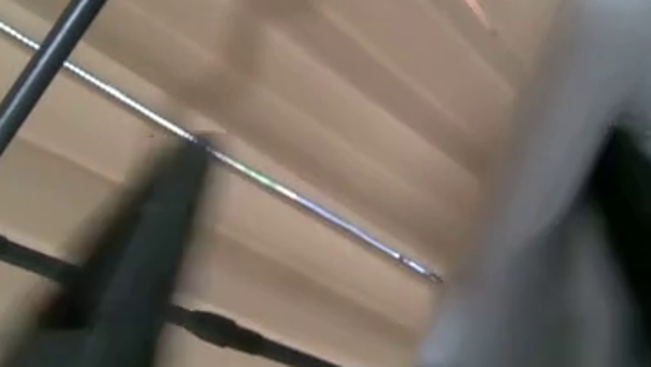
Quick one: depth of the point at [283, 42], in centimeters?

About 83.3 cm.

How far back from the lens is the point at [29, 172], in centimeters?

That's 74.0 cm.

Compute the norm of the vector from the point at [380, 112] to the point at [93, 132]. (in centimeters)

Close to 44.0 cm.

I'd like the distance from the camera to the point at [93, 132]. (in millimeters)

Looks like 762 mm.

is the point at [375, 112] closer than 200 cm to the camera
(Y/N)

Y.

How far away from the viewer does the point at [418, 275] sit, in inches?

Maybe 45.9 in.

